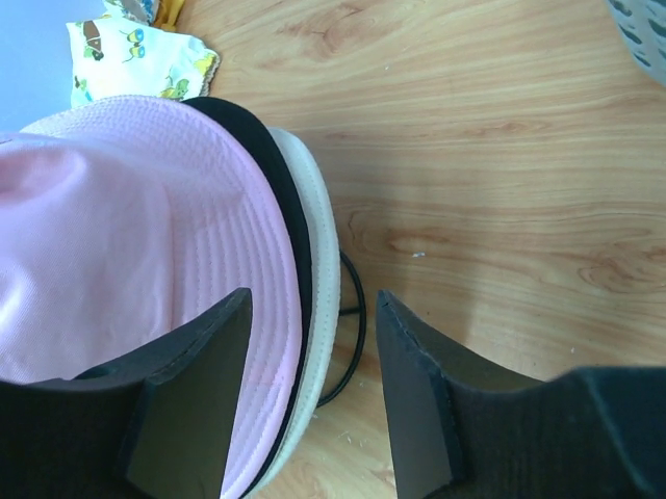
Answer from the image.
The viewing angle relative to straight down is 43°.
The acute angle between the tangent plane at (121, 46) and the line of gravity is 57°.
